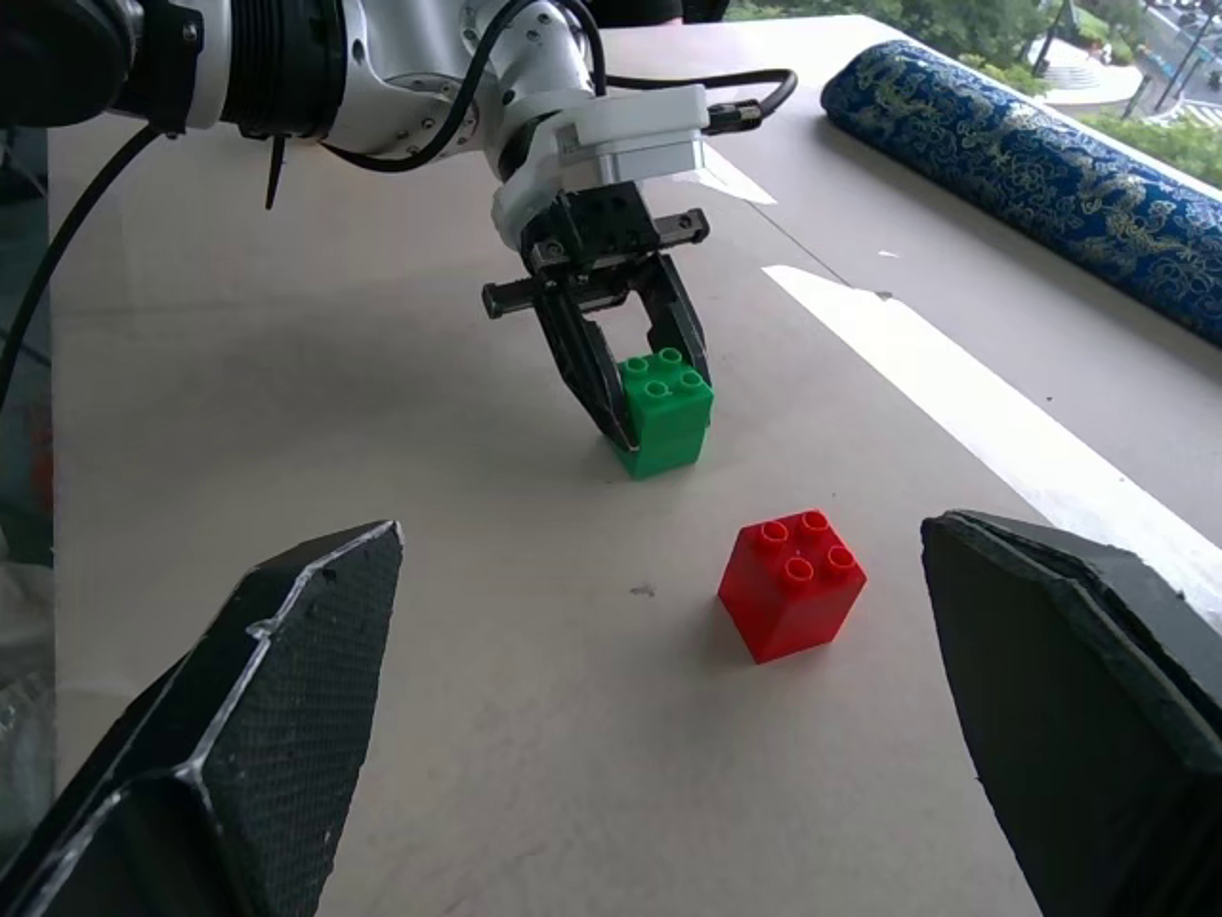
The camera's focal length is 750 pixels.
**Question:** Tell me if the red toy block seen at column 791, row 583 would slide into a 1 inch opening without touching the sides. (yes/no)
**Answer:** no

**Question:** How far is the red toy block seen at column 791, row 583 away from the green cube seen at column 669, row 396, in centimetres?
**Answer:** ~9 centimetres

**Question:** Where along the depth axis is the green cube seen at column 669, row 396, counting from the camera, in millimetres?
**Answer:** ~269 millimetres

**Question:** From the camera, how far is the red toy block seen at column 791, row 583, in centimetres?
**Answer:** ~21 centimetres

